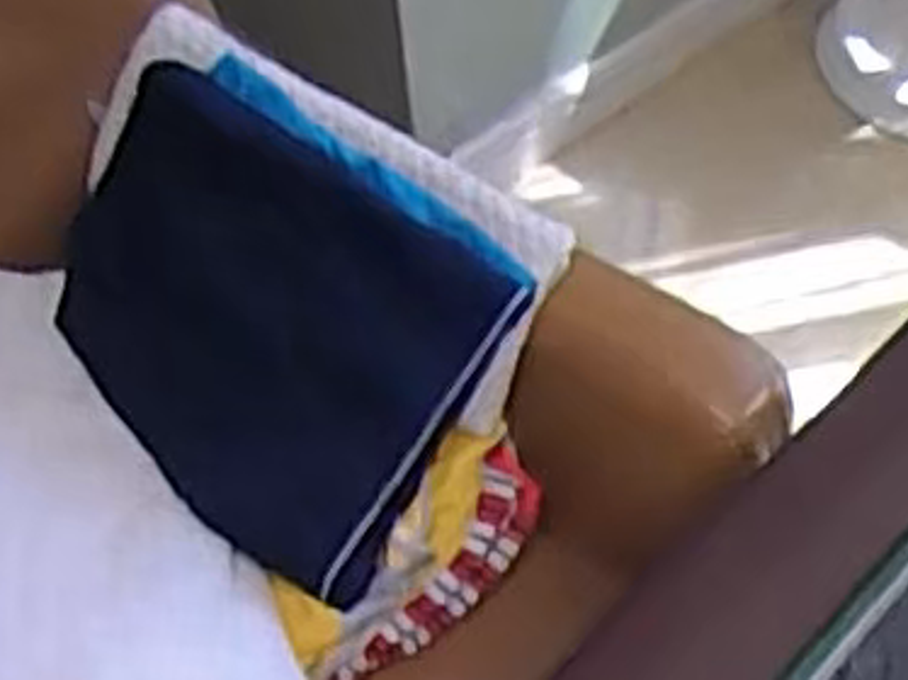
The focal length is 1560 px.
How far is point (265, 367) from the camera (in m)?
0.93
